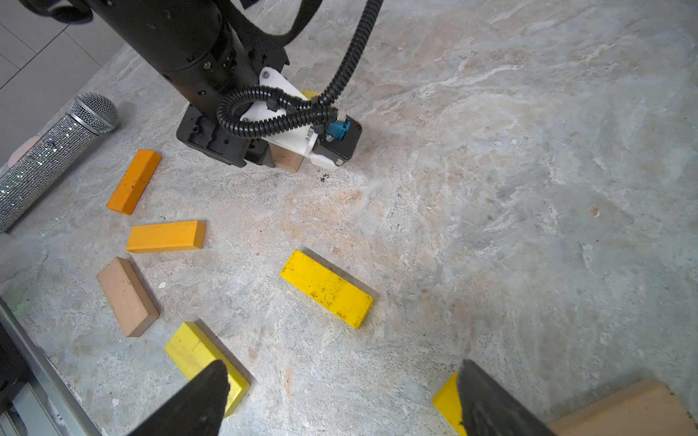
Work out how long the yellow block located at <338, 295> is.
~9.1 centimeters

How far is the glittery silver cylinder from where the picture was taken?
~35.5 centimeters

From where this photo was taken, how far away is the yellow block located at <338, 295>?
~22.9 centimeters

